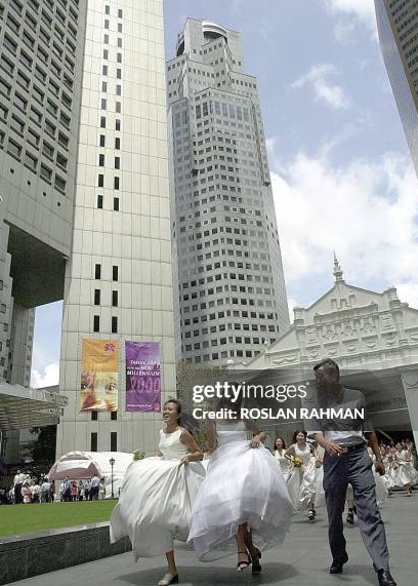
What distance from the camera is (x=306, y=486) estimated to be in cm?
1134

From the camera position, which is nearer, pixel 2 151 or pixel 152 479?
pixel 152 479

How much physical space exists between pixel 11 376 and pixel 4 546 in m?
53.0

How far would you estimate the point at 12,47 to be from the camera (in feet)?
148

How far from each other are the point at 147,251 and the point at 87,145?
13990 millimetres

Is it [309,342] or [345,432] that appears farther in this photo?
[309,342]

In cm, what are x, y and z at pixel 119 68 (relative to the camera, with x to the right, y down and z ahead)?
(-1109, -2777, 5728)

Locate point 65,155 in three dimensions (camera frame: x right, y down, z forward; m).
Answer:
(-15.41, -14.69, 49.56)

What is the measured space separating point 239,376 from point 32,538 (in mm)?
36887

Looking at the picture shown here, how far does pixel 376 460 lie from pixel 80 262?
151 ft

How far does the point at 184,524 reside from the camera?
4825 mm

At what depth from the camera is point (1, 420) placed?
1612 inches

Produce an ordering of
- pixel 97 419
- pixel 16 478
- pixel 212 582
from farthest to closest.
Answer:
pixel 97 419, pixel 16 478, pixel 212 582

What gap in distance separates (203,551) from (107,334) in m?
42.8

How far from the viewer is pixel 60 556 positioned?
6063mm

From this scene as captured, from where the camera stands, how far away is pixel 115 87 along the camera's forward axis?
5614cm

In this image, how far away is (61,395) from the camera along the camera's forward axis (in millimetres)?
40707

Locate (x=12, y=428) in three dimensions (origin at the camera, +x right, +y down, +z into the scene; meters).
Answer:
(-19.60, 13.52, 46.12)

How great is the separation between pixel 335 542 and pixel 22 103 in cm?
4956

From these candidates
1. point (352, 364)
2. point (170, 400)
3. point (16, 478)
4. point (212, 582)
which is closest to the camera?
point (212, 582)

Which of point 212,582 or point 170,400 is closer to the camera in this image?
point 212,582

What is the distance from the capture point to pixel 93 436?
4203 centimetres

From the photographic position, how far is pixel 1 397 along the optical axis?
32.8 meters
